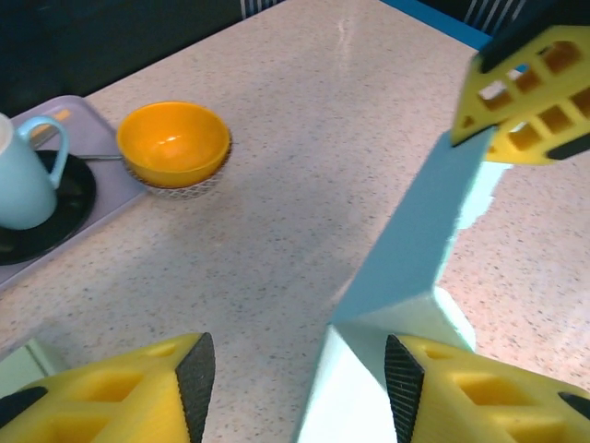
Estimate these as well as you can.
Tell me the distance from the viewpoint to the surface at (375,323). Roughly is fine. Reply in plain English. Estimated at 9 cm.
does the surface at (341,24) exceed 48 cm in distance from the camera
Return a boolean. True
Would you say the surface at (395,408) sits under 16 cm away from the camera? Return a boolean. True
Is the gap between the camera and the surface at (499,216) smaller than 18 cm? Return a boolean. False
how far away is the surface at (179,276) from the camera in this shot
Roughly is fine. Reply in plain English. Somewhere near 37 cm.
